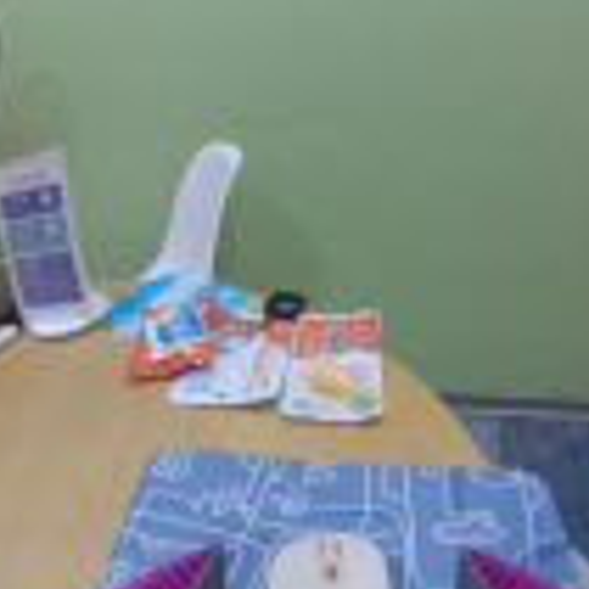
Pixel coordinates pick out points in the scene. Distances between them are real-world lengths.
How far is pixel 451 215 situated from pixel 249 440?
100.3 cm

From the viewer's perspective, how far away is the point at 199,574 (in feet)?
0.398

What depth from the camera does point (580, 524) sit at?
3.404 feet

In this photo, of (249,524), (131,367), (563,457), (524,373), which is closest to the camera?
(249,524)

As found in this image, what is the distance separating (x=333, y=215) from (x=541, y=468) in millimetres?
928

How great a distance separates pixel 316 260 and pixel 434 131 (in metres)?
0.460

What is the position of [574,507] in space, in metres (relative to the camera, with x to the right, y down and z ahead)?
(0.766, 0.561, 1.090)

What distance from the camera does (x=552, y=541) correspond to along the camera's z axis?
26.0cm

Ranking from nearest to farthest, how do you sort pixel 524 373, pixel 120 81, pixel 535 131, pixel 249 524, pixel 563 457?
pixel 249 524 → pixel 535 131 → pixel 120 81 → pixel 563 457 → pixel 524 373

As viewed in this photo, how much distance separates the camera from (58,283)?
50.0cm

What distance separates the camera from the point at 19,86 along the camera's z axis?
1154mm

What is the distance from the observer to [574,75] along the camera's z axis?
97.8cm

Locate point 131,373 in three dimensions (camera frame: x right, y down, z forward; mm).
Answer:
(-150, 67, 429)

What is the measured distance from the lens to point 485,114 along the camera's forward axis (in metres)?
1.076

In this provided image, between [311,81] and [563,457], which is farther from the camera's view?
[563,457]

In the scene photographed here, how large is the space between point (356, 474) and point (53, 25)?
136.2 cm

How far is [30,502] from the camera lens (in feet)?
1.002

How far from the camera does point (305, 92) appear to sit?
1117 mm

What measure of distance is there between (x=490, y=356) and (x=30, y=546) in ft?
4.468

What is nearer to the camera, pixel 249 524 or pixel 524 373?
pixel 249 524

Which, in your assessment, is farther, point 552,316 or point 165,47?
point 552,316

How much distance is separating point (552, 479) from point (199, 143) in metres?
1.335

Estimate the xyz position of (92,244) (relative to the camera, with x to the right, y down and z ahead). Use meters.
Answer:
(-0.598, -0.166, 1.370)
